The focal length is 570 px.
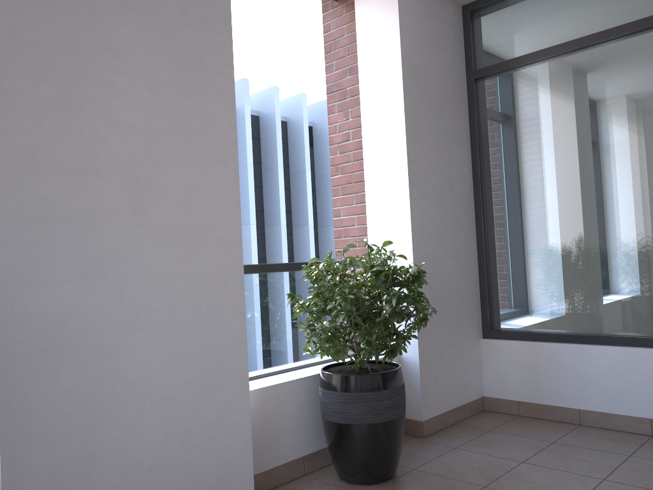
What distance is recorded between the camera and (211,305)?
7.88ft

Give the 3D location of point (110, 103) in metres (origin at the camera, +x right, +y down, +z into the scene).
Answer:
(-0.82, -0.54, 2.13)

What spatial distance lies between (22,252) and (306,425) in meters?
1.68

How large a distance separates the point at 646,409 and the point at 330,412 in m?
1.90

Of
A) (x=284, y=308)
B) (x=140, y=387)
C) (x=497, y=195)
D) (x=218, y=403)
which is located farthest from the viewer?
(x=497, y=195)

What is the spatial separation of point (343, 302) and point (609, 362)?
6.04 ft

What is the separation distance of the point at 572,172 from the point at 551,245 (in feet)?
1.60

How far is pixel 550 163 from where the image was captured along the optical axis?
3.69 meters

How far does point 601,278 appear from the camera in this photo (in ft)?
11.4

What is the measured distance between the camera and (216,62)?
2.50 meters

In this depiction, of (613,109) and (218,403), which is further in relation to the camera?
(613,109)

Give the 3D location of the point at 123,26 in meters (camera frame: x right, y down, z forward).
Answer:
(-0.79, -0.85, 2.19)

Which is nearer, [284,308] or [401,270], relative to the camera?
[401,270]

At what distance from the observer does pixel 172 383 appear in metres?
2.24

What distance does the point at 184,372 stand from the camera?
2287 mm

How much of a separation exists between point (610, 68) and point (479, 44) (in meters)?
0.94

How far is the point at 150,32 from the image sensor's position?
2273mm

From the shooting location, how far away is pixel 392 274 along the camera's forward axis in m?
2.76

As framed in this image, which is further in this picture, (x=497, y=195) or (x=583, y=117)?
(x=497, y=195)

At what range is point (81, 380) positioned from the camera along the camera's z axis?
1.99m

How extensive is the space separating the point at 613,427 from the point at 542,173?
1623 millimetres

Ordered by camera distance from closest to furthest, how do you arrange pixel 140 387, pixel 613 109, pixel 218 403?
pixel 140 387 → pixel 218 403 → pixel 613 109

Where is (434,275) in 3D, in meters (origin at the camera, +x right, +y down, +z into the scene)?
(0.69, 0.19, 3.63)
